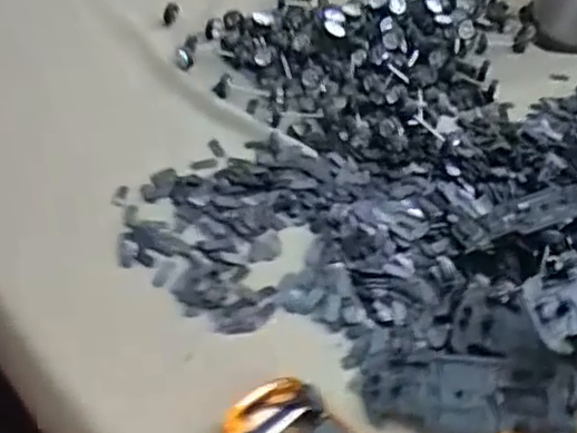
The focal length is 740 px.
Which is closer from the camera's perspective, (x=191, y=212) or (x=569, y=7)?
(x=191, y=212)

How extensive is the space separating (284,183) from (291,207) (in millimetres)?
23

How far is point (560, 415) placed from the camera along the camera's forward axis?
1.371ft

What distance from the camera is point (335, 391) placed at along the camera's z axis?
0.450 m

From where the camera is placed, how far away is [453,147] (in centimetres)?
57.4

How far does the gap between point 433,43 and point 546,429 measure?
36.9 cm

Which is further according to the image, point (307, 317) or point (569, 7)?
point (569, 7)

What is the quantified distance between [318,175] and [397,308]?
0.424ft

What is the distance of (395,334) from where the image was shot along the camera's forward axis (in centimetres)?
47.2

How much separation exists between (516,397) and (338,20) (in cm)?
35.4

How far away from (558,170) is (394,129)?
136mm

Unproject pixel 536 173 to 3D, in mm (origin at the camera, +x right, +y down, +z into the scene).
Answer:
(197, -34, 569)

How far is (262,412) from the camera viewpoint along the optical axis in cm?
42.7

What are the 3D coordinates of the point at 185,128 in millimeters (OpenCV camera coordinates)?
(-85, -73, 616)

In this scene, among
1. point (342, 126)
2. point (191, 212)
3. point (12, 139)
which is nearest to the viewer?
point (191, 212)

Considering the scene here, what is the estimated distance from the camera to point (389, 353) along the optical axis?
18.11 inches

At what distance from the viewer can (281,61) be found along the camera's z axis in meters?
0.627

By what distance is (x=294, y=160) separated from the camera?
569 millimetres

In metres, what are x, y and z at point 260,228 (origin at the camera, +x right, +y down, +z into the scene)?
(-0.019, 0.008, 0.526)

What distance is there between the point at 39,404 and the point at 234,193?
18.7 cm

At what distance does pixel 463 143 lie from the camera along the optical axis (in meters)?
0.584

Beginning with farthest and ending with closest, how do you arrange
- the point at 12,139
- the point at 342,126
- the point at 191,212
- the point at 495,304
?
the point at 12,139
the point at 342,126
the point at 191,212
the point at 495,304
